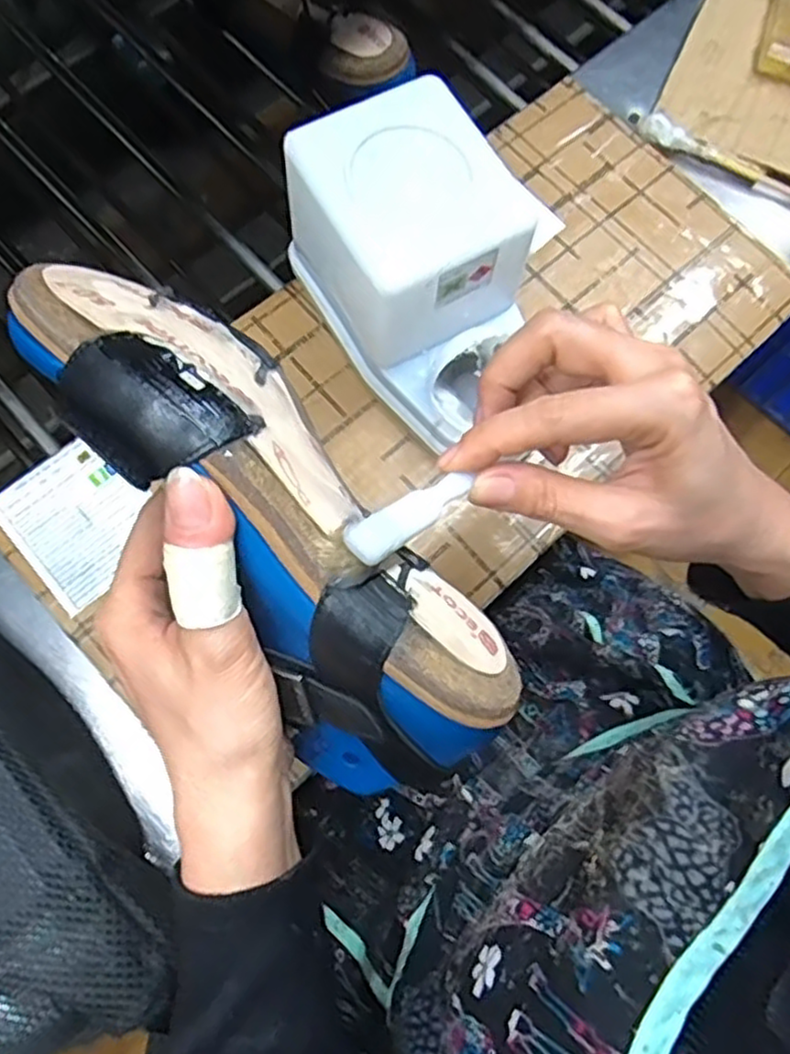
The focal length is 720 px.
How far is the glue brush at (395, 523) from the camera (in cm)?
23.3
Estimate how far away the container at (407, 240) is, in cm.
40.9
